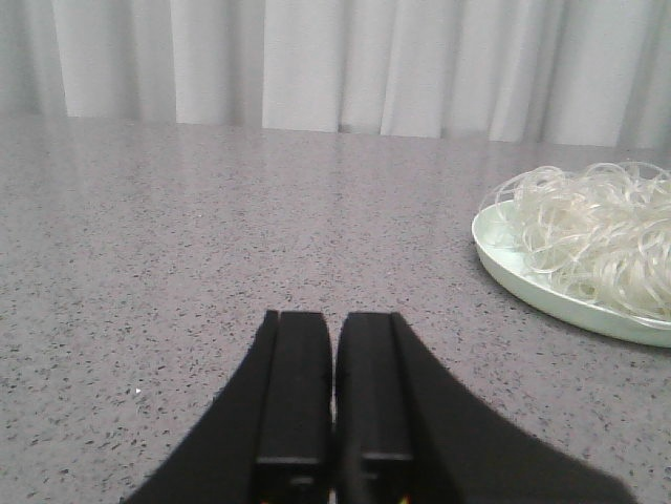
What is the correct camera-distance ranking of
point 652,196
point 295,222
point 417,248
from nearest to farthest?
point 652,196 < point 417,248 < point 295,222

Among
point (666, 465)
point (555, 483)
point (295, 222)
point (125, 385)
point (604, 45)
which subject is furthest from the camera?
point (604, 45)

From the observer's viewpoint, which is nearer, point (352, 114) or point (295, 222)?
point (295, 222)

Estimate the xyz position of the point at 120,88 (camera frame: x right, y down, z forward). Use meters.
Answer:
(-0.295, -0.191, 0.706)

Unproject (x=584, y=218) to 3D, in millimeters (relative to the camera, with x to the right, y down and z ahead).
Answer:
(145, -6, 303)

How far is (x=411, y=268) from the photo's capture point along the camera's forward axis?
34.0cm

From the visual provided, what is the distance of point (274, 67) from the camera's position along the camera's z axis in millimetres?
669

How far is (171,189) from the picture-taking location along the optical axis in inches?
18.08

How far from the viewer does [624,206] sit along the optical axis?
11.63 inches

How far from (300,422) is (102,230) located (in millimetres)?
339

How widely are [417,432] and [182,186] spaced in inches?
16.81

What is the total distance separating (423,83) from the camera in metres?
0.670

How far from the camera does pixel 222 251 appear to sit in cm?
35.0

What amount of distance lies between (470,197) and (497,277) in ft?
0.563

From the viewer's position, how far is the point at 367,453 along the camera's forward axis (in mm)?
76

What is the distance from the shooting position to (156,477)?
6.4cm

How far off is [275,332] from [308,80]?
0.611m

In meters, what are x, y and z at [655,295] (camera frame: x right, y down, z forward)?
(0.157, 0.033, 0.254)

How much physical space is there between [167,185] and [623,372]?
1.254 ft

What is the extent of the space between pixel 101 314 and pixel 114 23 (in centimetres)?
52.9

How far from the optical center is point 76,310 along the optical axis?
279 mm

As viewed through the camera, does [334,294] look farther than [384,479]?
Yes

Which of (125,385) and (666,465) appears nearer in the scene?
(666,465)
